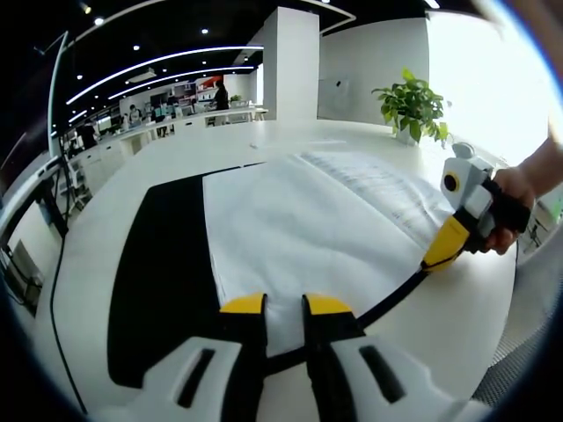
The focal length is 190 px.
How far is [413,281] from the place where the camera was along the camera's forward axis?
126mm

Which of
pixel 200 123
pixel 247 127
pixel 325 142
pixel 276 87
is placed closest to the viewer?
pixel 325 142

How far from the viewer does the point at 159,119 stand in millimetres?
4039

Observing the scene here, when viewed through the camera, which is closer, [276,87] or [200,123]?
[200,123]

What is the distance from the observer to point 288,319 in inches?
4.20

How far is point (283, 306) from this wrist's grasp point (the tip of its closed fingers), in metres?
0.008

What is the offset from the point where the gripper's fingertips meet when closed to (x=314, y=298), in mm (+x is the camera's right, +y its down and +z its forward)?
(15, -5, -13)

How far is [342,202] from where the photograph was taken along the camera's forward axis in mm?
215

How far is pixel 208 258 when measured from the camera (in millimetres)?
154

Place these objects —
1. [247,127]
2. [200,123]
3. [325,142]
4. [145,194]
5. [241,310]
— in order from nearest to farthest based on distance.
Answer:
[241,310], [145,194], [325,142], [247,127], [200,123]

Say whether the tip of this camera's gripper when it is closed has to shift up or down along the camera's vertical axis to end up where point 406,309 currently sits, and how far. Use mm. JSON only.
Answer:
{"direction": "down", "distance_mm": 19}

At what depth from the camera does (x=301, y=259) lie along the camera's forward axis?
0.150m

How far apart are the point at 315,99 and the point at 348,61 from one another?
108.6 cm

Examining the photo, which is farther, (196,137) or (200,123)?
(200,123)

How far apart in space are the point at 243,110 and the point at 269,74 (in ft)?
2.614

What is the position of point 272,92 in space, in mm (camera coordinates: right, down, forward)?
(-178, -1836, 2461)

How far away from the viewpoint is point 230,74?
5.014 meters

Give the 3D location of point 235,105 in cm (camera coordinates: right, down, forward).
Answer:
(-115.9, -253.5, 382.0)

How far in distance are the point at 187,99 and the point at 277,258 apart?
5224 mm

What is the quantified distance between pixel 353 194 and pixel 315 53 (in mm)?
3180

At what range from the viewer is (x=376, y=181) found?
0.269 metres

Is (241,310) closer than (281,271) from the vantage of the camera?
Yes

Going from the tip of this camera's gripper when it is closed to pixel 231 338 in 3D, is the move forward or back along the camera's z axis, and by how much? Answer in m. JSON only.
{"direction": "back", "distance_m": 0.054}

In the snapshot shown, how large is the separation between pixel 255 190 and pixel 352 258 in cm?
15.9

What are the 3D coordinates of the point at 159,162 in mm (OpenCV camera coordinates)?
(-336, -132, 409)

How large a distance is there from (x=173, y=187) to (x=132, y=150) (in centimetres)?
264.1

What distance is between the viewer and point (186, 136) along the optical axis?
2.289ft
